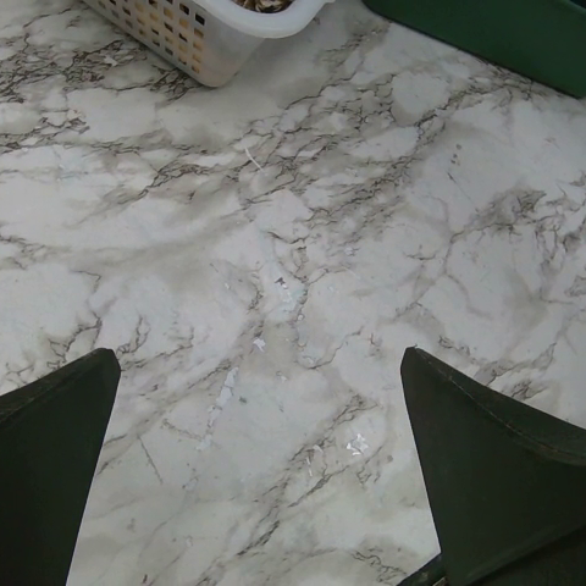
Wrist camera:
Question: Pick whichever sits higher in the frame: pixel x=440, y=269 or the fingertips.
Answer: pixel x=440, y=269

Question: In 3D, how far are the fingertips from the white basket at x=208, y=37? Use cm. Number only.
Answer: 22.5

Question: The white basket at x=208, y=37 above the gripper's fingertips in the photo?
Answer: yes

